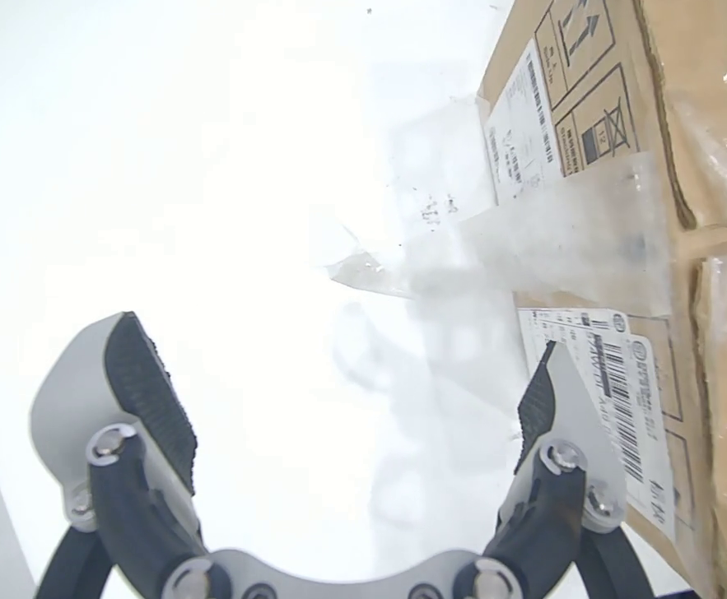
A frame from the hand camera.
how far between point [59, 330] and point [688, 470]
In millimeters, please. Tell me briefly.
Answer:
The straight-line distance between point [59, 330] and point [688, 470] is 385 mm.
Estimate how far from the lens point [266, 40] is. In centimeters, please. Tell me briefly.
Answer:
Point [266, 40] is at a depth of 27.5 cm.
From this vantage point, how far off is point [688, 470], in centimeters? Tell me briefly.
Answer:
Measured from the camera, point [688, 470] is 11.8 cm away.
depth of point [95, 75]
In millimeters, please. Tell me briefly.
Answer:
In camera coordinates, point [95, 75] has a depth of 283 mm.
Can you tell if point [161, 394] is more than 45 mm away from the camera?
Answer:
Yes
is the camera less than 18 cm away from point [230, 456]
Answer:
No
